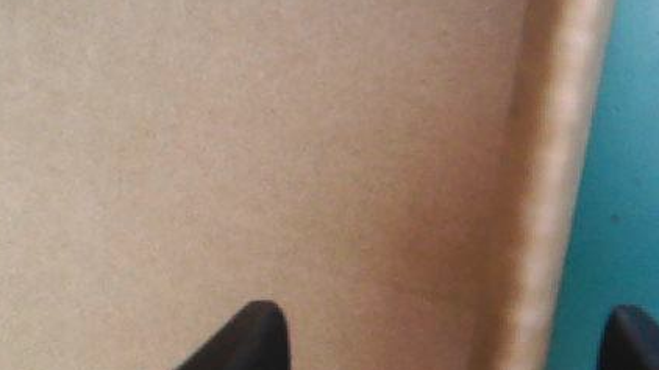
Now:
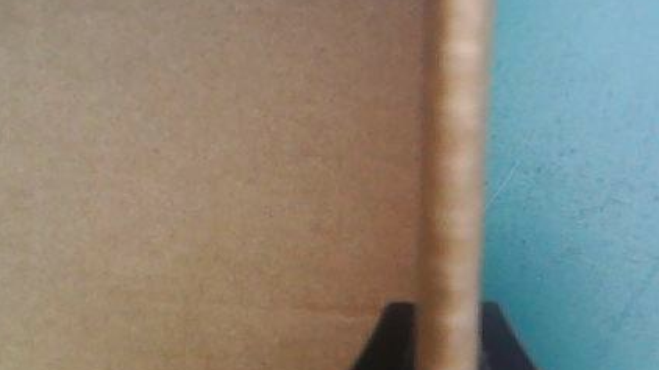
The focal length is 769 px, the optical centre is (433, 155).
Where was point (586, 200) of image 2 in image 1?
out of view
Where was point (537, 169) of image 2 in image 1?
out of view
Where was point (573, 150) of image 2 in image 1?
out of view
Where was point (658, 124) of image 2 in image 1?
out of view
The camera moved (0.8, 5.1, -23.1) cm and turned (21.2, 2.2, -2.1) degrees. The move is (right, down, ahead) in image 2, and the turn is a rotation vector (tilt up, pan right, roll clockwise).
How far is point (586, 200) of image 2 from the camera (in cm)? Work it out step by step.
Same point in image 1: out of view, so can't triangulate
Estimated depth ≈ 37.5 cm
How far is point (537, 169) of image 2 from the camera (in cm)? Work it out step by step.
Same point in image 1: out of view, so can't triangulate
Estimated depth ≈ 38.3 cm
